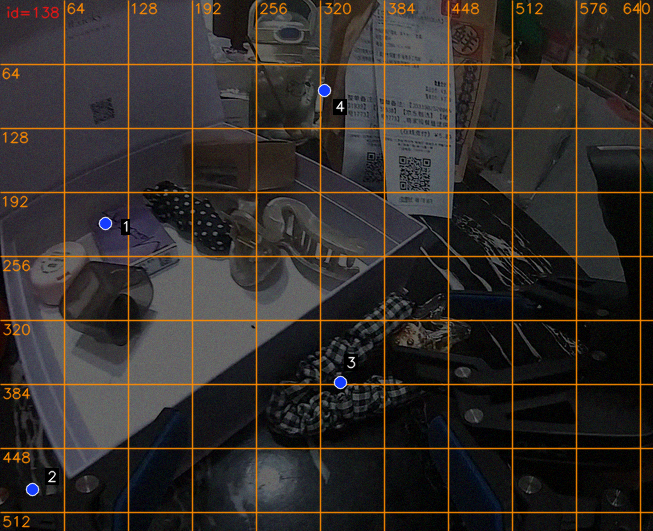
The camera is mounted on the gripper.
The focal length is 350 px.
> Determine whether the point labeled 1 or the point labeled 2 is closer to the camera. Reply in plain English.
That's the point labeled 2.
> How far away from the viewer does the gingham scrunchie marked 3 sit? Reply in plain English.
That's 16.0 centimeters.
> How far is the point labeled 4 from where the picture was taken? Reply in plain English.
About 35.1 centimeters.
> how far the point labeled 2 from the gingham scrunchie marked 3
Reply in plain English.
Approximately 18.2 centimeters.
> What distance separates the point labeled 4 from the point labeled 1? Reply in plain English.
My estimate is 26.4 centimeters.
